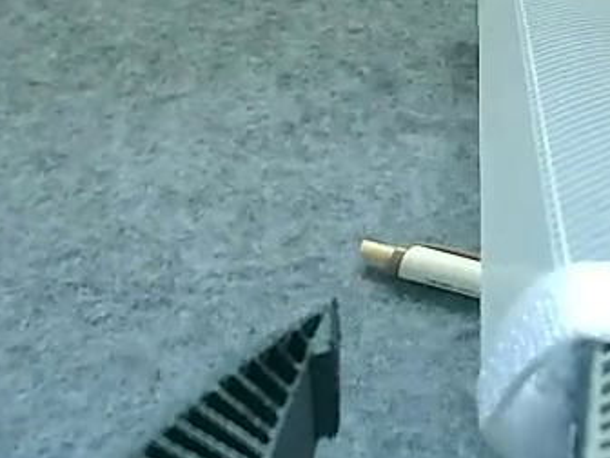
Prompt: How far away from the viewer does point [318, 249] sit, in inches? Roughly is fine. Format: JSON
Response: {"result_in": 10}

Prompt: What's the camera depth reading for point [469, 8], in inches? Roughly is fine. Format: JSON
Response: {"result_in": 12}

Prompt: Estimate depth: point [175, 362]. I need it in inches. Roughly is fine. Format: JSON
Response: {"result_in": 9}

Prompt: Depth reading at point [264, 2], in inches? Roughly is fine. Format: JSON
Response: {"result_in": 13}

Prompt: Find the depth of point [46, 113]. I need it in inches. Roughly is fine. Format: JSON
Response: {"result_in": 12}

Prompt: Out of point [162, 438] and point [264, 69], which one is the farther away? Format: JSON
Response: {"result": "point [264, 69]"}

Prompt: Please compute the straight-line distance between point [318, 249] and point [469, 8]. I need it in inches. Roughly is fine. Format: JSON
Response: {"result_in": 5}

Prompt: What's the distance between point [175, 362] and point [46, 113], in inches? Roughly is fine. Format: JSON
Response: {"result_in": 4}

